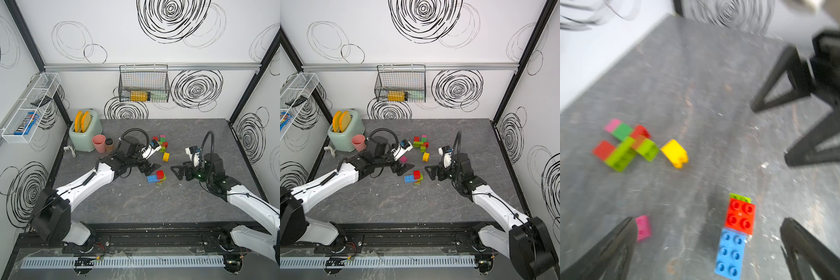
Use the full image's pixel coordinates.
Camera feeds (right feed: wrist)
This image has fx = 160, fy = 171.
Measured along the approach axis, the fingertips are short of the long blue brick at (730, 254) by 5.7 cm.
Measured against the claw, the long blue brick at (730, 254) lies right.
For the arm to point straight at the long blue brick at (730, 254), its up/down shift in the gripper's own frame is 12.7 cm down.
